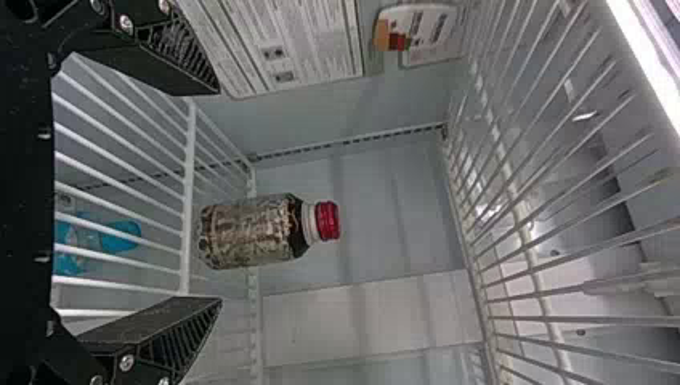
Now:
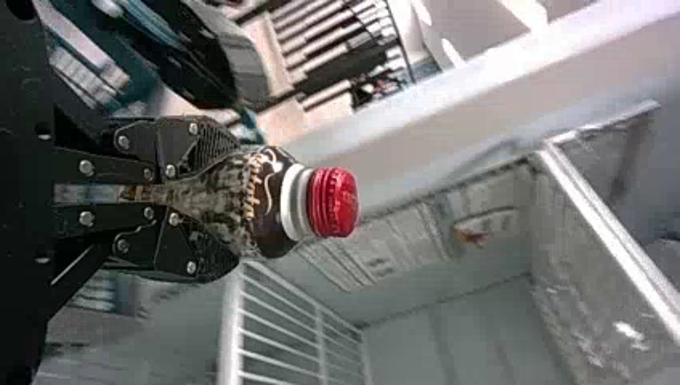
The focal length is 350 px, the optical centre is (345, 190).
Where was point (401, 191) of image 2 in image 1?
out of view
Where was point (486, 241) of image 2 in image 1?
[411, 57]
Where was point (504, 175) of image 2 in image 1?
out of view
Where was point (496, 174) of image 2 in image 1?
out of view
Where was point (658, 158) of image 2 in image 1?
out of view
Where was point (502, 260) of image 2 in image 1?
[421, 97]
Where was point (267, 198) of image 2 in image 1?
moved
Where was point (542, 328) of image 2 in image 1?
[441, 182]
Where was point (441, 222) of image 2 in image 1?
out of view
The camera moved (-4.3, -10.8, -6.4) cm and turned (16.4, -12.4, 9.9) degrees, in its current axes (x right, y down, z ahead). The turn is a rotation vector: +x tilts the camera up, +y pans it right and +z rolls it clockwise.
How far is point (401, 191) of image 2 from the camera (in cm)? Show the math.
Same point in image 1: out of view, so can't triangulate
Depth by eye ≈ 31.4 cm
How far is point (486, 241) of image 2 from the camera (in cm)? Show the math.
Same point in image 1: (411, 57)
Lens distortion: small
Without the rotation = (411, 57) rotated by (-16.4, 12.4, -9.9) degrees = (471, 143)
Disparity in y = 143 - 241 = -98 px
Pixels from centre = 143 - 190 = -47 px
Depth = (focal length × move down - pixels from centre × move ahead) / disparity = (350 × (-10.8) - (-47) × (-6.4)) / (-98) = (-3780 - 300.8) / (-98) = -4080.8 / (-98) = 41.6 cm
